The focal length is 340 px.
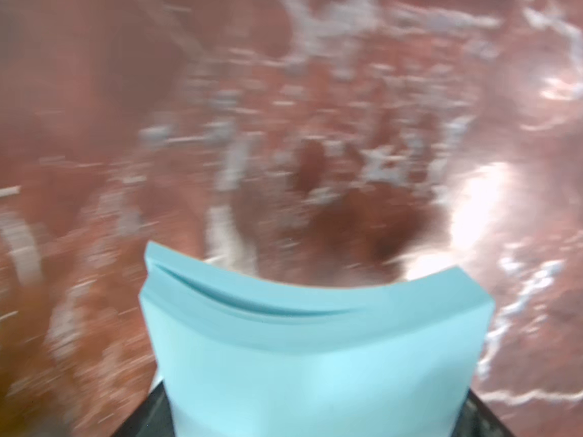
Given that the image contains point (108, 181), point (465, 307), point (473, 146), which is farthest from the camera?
point (108, 181)

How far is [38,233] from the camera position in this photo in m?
0.171

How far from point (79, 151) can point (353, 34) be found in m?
0.120

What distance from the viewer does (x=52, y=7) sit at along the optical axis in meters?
0.127

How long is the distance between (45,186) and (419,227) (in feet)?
0.531

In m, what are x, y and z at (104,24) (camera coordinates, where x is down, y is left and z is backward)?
(-0.066, 0.068, -0.124)

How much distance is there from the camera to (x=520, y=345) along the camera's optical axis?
0.133 meters

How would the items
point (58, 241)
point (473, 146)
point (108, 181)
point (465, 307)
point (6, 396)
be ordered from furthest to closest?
point (6, 396) > point (58, 241) > point (108, 181) > point (473, 146) > point (465, 307)

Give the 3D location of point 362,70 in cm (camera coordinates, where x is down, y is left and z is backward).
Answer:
(-4.6, -2.4, -10.9)

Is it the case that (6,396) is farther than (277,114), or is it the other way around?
(6,396)

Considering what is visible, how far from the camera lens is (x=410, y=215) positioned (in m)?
0.124

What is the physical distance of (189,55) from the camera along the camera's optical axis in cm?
12.1

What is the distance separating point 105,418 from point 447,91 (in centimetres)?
24.2

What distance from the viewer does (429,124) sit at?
0.110 m

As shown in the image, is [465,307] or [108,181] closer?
[465,307]

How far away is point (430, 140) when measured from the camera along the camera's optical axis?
0.369 ft

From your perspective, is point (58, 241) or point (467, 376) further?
point (58, 241)

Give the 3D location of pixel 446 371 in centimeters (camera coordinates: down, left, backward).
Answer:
(3.1, -3.4, -7.6)

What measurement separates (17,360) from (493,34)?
11.00 inches

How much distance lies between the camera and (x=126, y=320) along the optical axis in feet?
0.589

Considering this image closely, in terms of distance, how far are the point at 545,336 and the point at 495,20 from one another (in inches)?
4.31

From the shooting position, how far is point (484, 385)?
0.475 feet

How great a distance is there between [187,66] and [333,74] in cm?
5.3
